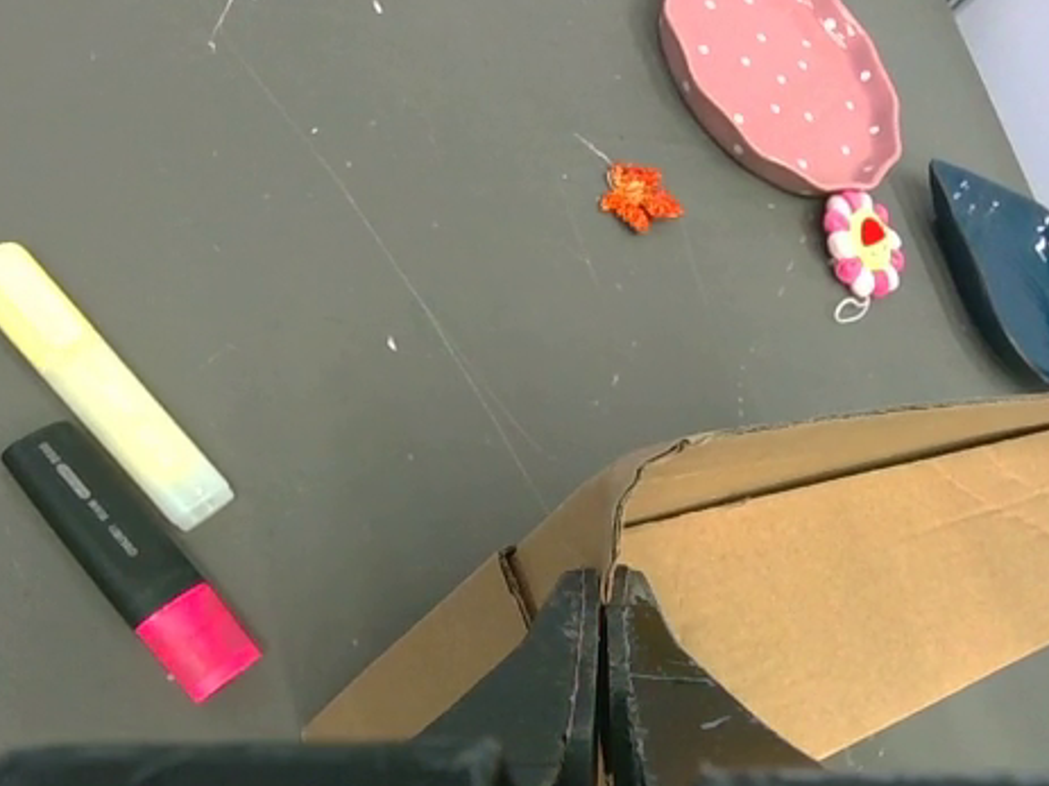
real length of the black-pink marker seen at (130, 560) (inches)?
Looks like 4.1 in.
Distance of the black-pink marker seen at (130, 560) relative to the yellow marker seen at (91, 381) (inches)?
Roughly 2.6 in in a straight line.
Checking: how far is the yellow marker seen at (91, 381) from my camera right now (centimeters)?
Roughly 30.3 cm from the viewpoint.
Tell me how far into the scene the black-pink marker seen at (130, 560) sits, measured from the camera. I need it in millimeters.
It's about 290 mm away.
